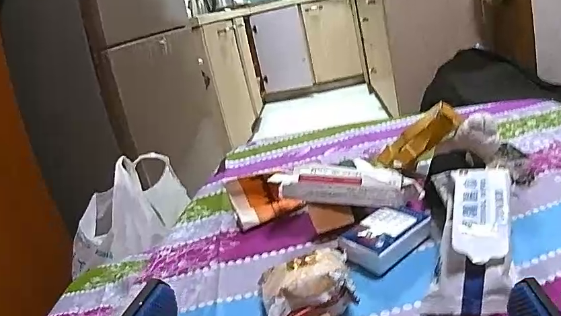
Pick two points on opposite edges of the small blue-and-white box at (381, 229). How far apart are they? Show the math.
Actual size ≈ 5.2 cm
Opposite edges: (368, 214), (404, 258)
Apparent size = √((404 − 368)² + (258 − 214)²) = 57 px
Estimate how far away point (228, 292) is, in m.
0.351
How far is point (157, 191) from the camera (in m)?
0.873
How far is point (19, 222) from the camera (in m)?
0.721
